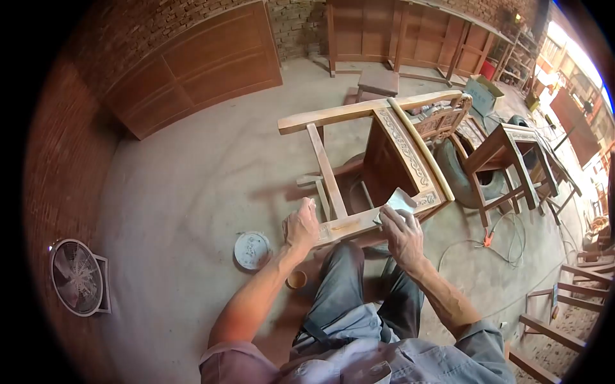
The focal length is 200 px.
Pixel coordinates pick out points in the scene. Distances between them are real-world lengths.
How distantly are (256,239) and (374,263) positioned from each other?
60.2cm

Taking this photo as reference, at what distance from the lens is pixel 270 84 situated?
1.566 m

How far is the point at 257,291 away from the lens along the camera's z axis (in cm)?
30.6

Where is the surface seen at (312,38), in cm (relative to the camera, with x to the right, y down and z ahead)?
(-11.7, -165.3, 156.9)

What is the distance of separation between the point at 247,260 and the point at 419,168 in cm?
84.9

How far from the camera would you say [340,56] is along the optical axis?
178.0cm

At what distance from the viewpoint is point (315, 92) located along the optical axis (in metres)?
1.539

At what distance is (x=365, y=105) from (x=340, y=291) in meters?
0.596

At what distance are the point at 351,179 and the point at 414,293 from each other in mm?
639

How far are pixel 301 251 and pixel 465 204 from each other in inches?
41.31

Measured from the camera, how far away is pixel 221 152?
53.53 inches

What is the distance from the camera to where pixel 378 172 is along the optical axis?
89.1 cm

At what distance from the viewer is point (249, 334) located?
26.4cm

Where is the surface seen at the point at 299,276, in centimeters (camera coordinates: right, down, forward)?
(-12.0, 41.0, 94.3)

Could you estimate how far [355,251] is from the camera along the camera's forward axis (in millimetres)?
579

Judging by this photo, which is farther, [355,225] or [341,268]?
[341,268]

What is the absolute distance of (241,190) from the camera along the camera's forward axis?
1183 millimetres

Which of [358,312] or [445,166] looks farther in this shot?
[445,166]

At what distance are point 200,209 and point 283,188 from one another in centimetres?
63.2

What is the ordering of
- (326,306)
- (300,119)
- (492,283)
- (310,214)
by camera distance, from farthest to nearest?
1. (492,283)
2. (300,119)
3. (326,306)
4. (310,214)

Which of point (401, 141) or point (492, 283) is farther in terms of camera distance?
point (492, 283)

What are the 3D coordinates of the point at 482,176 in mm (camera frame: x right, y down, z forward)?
(1173, -144, 1099)

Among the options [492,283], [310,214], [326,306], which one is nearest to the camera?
[310,214]
